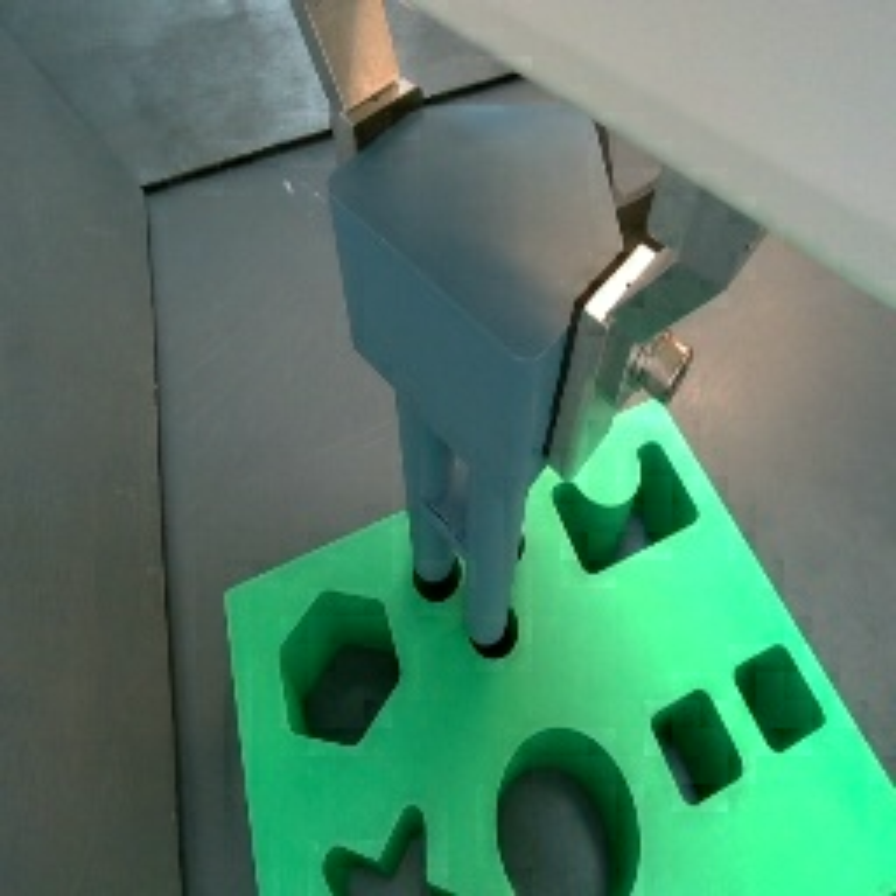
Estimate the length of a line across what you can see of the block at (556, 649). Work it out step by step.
Real size ≈ 24.7 cm
Edge pixels: (232, 649), (810, 649)
Size in the image = 810 - 232 = 578 px
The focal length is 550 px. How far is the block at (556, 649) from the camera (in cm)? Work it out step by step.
Distance = focal length * real size / size in the image = 550 * 24.7 / 578 = 23.5 cm
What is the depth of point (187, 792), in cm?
26.0
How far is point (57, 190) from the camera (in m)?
0.38
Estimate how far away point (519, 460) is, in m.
0.13
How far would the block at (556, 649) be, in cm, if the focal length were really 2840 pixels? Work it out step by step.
Distance = focal length * real size / size in the image = 2840 * 24.7 / 578 = 121.4 cm
